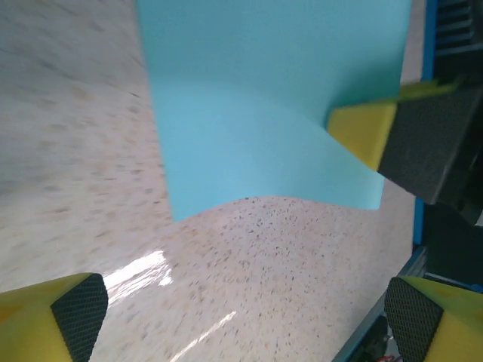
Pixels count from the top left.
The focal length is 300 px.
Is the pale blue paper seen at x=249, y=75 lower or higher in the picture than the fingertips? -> higher
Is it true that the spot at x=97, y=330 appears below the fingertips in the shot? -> yes
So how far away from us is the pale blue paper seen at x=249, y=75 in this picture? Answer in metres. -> 0.177
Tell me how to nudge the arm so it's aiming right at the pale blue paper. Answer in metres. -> right by 0.001; up by 0.049
